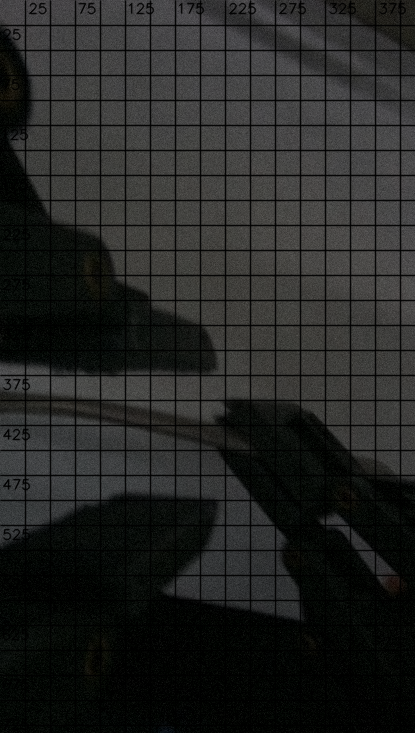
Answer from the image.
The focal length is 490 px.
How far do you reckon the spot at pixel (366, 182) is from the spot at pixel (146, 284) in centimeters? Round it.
10 cm
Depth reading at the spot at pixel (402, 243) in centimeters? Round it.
21 cm
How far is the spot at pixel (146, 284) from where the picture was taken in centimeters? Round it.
19 cm
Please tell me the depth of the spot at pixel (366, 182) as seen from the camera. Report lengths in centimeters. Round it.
21 cm
